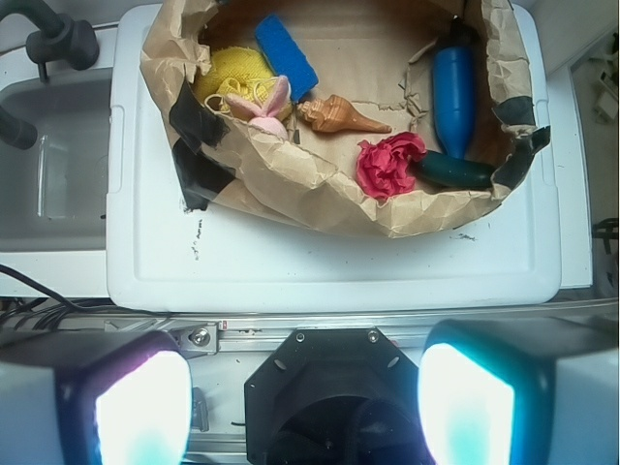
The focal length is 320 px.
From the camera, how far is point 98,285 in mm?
311

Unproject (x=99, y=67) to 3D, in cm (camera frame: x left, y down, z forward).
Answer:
(20.7, -18.0, 32.0)

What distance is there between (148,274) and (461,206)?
0.863ft

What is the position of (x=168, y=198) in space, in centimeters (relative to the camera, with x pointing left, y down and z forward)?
(11.8, -3.7, 29.7)

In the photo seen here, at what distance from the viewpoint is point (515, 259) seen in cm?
28.3

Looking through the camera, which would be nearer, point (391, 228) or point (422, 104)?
point (391, 228)

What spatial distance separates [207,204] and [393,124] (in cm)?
18.5

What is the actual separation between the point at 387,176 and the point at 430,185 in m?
0.042

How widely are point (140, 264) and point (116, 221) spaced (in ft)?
0.158

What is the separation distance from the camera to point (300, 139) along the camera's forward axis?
0.940ft

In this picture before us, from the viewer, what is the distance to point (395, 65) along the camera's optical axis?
0.286 m

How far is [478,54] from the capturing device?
9.98 inches

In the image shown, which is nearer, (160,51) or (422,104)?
(160,51)

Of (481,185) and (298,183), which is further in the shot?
(481,185)

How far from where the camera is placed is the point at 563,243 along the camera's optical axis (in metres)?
0.284

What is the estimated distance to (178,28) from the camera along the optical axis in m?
0.188

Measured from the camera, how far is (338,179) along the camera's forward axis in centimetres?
17.2

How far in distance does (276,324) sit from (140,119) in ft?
0.764

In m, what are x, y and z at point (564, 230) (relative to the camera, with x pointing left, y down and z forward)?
(-0.256, -0.007, 0.284)

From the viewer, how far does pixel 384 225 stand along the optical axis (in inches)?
7.22

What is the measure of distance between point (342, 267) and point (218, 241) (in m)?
0.115
